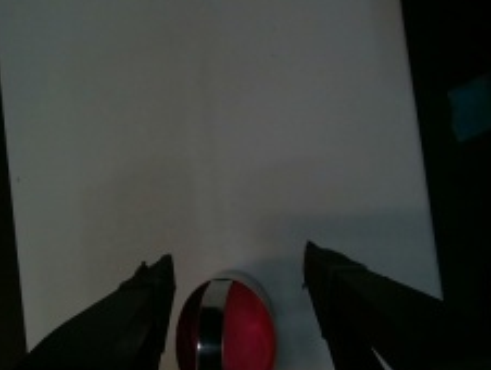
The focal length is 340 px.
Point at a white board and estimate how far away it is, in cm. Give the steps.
Position in the image: (183, 103)
Opposite edges: (16, 222), (425, 180)
Apparent span = sqrt((425 - 16)^2 + (222 - 180)^2) = 411 px
True span: about 24.3 cm
Depth = focal length * true span / apparent span = 340 * 24.3 / 411 = 20.1 cm
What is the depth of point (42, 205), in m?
0.215
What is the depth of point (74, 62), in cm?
21.2
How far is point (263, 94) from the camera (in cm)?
19.2
